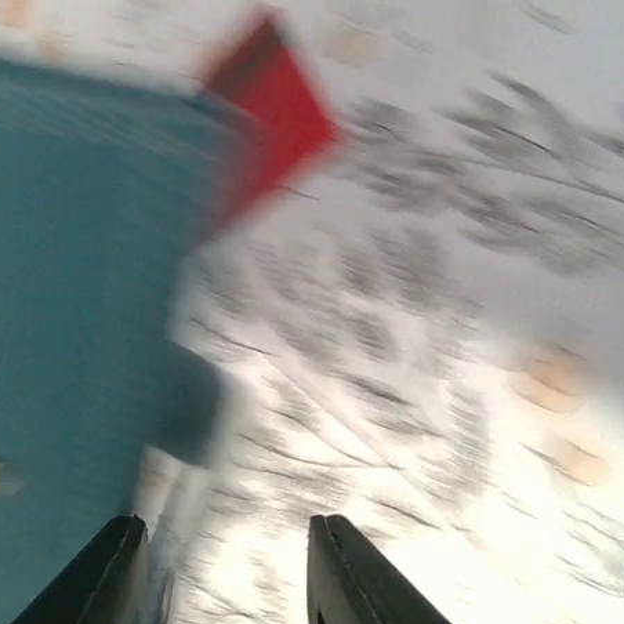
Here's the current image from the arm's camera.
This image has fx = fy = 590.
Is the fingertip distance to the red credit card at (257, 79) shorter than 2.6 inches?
No.
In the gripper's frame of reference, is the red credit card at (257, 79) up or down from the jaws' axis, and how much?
Up by 2.6 inches.
